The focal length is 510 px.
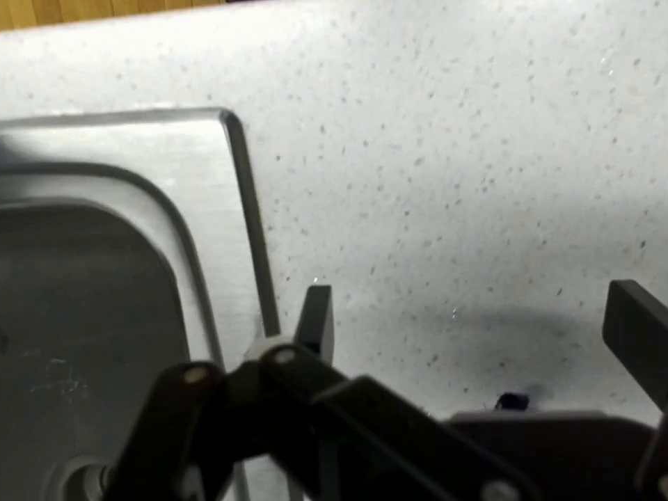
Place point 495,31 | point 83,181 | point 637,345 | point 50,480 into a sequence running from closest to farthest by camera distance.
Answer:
point 637,345 < point 495,31 < point 83,181 < point 50,480

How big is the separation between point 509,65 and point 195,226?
0.16m

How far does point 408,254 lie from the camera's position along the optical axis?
229 mm

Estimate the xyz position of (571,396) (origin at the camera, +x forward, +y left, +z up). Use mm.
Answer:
(230, -111, -68)

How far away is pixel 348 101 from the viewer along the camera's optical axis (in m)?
0.22

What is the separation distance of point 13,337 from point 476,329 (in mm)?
388

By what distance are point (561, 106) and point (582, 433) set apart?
0.16 m

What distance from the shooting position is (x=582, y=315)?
22.1cm

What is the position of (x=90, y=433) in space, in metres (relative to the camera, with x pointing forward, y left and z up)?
(0.451, 0.205, -0.155)

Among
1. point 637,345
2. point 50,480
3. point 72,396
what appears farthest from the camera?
point 50,480

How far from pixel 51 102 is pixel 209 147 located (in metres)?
0.08

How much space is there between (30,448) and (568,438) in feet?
1.66

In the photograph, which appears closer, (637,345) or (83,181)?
(637,345)

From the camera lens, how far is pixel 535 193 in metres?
0.21

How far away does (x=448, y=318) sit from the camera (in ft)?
0.76

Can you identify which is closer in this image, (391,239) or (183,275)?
(391,239)

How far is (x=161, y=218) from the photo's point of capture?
0.25 m

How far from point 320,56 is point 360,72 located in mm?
18

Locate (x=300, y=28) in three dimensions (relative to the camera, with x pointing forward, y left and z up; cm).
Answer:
(21.5, 1.4, 9.4)

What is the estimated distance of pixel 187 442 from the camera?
0.09 m

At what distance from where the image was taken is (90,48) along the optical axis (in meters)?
0.23

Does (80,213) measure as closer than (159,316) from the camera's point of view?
Yes

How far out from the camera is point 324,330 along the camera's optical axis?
13.2 cm
